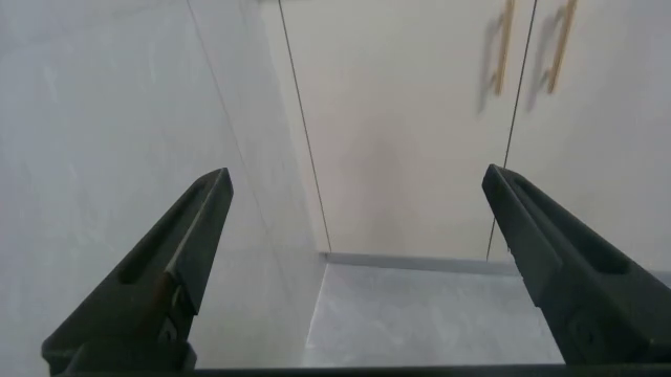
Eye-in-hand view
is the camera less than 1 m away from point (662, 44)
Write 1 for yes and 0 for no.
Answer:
1
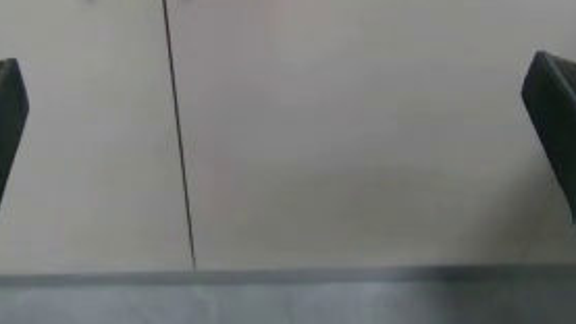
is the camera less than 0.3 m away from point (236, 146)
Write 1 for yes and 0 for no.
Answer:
0
